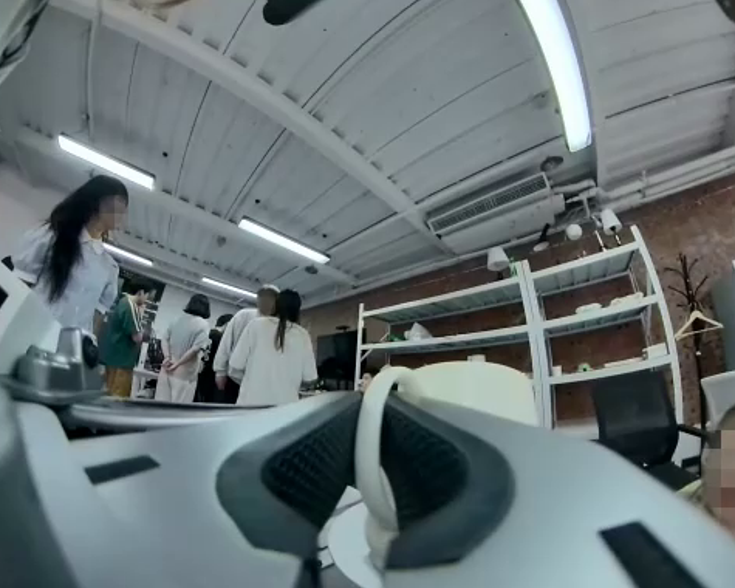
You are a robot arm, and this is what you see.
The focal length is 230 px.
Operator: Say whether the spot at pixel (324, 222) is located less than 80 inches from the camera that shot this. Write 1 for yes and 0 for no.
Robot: 0
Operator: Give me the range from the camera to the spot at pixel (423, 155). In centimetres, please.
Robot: The depth is 192.2 centimetres.
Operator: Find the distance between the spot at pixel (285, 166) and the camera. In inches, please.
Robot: Estimated at 82.9 inches.
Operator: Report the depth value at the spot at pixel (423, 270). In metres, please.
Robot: About 3.393 metres.
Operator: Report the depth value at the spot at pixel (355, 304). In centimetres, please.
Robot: Close to 439.5 centimetres.
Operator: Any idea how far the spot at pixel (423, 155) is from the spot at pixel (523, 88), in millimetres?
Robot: Estimated: 1023 millimetres.
